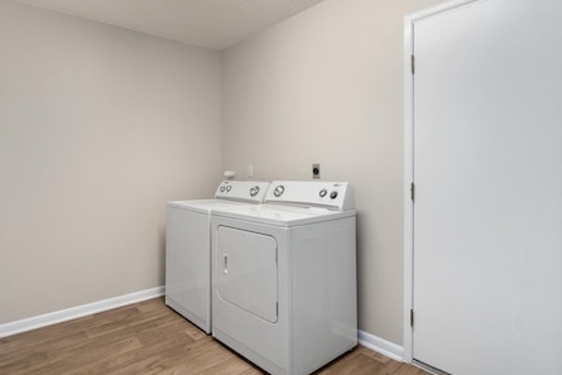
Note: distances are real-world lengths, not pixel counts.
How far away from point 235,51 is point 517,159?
8.33ft

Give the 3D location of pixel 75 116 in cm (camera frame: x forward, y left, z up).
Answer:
(245, 164, 56)

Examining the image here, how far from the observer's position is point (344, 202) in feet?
7.05

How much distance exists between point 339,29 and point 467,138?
1.15m

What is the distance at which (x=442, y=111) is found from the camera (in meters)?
1.90

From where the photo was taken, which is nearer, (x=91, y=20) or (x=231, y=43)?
(x=91, y=20)

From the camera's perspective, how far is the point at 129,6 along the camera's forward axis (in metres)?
2.37

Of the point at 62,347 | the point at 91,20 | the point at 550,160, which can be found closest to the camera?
the point at 550,160

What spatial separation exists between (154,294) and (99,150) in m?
1.38

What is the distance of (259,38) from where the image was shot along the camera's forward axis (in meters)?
2.98

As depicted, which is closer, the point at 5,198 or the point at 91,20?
the point at 5,198

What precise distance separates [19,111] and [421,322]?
3018 mm

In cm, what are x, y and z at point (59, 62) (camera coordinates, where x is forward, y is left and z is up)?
(237, 172, 97)

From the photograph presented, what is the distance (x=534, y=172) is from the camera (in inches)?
64.4

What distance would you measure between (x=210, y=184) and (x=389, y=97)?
198 cm

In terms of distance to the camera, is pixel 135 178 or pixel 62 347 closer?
pixel 62 347

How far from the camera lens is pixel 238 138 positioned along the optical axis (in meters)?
3.24

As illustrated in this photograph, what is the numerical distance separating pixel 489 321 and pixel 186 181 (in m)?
2.54

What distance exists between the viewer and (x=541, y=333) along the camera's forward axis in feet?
5.36

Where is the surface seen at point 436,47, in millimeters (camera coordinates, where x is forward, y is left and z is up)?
(1913, -843, 776)

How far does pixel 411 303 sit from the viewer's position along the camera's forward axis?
205 centimetres

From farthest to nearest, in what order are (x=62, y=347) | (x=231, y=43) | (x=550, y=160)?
(x=231, y=43)
(x=62, y=347)
(x=550, y=160)

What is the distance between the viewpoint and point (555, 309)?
160 centimetres
